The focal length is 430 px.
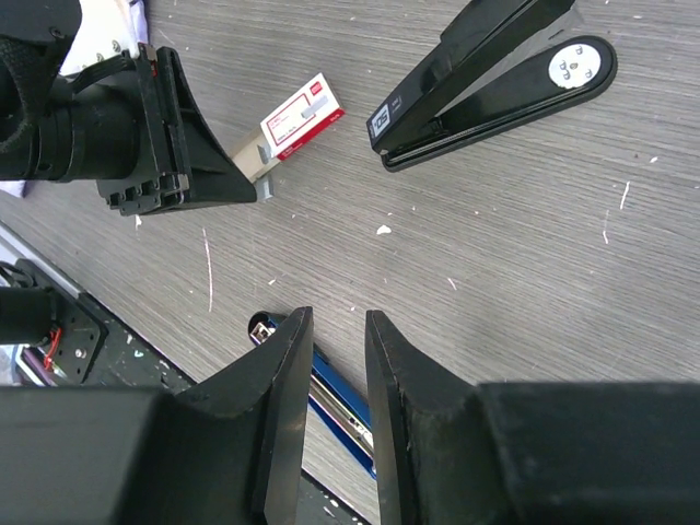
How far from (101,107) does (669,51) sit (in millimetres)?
328

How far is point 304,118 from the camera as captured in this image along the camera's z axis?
13.83 inches

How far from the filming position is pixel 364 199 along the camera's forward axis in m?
0.330

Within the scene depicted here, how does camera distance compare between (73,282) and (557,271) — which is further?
(73,282)

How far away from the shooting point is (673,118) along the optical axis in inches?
9.62

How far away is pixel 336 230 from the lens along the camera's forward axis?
33.9 centimetres

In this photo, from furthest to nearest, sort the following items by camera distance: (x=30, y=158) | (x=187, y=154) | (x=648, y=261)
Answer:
(x=187, y=154) → (x=648, y=261) → (x=30, y=158)

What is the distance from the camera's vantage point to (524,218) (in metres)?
0.275

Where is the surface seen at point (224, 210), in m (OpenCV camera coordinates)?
(-0.110, -0.052, 0.396)

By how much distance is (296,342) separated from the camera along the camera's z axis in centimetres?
11.0

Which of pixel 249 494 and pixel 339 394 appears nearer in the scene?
pixel 249 494

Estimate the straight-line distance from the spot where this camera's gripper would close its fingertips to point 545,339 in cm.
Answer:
17.0

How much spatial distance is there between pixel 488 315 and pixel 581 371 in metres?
0.061

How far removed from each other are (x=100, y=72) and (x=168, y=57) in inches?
1.65

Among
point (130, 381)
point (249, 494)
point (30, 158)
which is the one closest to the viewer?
point (249, 494)

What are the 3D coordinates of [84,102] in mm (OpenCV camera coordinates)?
(-141, -90, 231)

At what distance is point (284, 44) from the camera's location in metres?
0.386

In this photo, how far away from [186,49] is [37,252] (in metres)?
0.318

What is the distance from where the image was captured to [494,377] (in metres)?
0.273

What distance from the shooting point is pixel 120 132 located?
246 millimetres

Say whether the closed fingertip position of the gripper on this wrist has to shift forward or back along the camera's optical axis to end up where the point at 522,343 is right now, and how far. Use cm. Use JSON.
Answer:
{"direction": "forward", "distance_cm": 11.8}

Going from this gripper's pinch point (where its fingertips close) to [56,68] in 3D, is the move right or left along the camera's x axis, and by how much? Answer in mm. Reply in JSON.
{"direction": "left", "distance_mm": 116}

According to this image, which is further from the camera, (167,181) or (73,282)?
(73,282)

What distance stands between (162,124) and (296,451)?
0.727 feet

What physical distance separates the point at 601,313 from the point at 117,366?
0.433 m

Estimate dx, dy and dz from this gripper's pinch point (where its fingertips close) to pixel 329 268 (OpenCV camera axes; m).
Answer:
(-0.009, -0.017, 0.188)

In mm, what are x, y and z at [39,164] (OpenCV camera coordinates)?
(-157, -53, 219)
